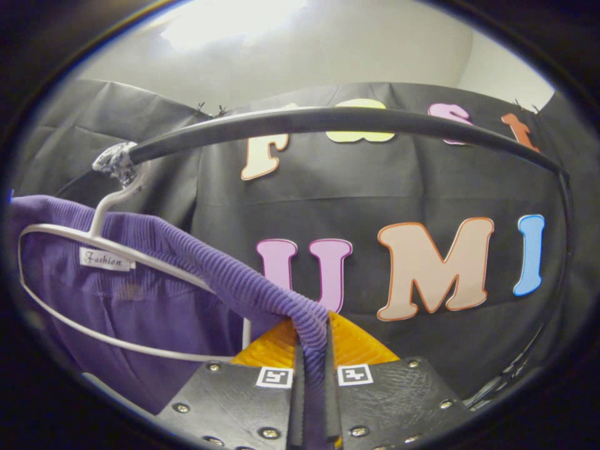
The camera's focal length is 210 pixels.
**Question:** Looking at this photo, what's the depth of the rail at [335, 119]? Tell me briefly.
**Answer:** The camera is 9.5 centimetres from the rail at [335, 119].

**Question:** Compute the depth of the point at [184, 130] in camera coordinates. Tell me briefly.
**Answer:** Maybe 9.8 centimetres.

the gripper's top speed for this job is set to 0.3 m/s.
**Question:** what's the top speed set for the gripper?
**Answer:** it's set to 0.3 m/s.

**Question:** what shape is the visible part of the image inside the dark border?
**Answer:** it's roughly oval.

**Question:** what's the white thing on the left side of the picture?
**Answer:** it's a white clothes hanger.

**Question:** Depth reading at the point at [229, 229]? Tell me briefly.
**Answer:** Close to 67.9 centimetres.

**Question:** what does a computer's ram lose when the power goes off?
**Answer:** the data stored in it

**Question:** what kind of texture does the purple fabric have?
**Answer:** ribbed, like corduroy

